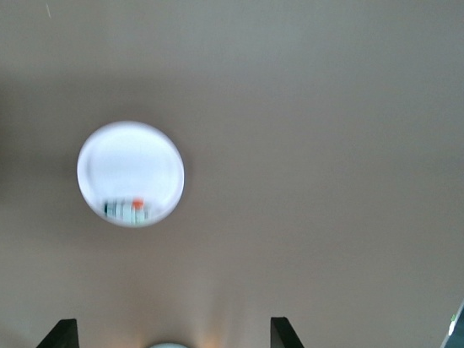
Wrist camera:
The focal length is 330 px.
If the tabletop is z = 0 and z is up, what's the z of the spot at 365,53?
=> It's 0 millimetres up.
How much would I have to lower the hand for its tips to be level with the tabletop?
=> The drop is 433 millimetres.
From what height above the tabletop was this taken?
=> The camera is at 557 millimetres.
